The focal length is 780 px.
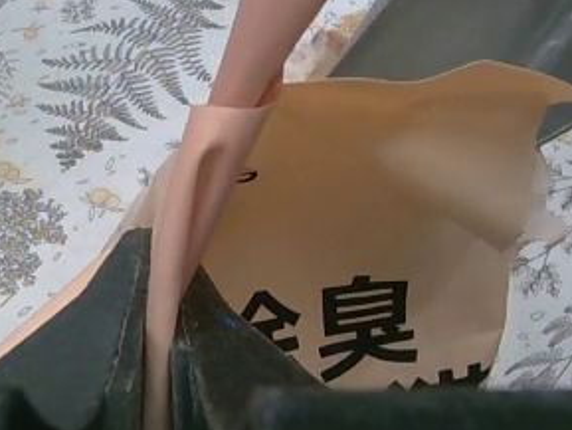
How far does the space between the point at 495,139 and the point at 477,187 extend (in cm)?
1.2

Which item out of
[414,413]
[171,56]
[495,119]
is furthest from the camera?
[171,56]

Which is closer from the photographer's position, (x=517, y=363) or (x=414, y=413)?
(x=414, y=413)

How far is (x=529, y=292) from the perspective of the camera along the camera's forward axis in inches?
15.15

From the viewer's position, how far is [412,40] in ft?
0.698

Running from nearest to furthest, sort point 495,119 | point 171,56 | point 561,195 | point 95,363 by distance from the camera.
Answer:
point 95,363 < point 495,119 < point 561,195 < point 171,56

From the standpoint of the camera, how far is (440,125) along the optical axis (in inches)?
5.48

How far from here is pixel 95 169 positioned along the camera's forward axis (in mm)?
413

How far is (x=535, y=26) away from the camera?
0.216 m

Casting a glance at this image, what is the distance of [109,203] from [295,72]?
0.137 m

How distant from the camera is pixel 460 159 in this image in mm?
145

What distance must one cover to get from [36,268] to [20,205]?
4.1 centimetres

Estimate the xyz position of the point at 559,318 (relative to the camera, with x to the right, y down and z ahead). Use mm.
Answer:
(122, 46, 378)

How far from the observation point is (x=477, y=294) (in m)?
0.173

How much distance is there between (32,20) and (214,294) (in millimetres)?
419

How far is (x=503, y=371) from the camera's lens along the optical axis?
362 mm

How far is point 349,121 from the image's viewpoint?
137mm

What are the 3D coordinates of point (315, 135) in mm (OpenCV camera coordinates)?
(5, -14, 138)

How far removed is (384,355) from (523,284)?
22.7 centimetres

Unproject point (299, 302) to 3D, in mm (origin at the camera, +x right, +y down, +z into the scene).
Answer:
(2, 18, 166)

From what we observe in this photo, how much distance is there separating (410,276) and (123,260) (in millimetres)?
66

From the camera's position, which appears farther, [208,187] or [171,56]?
[171,56]
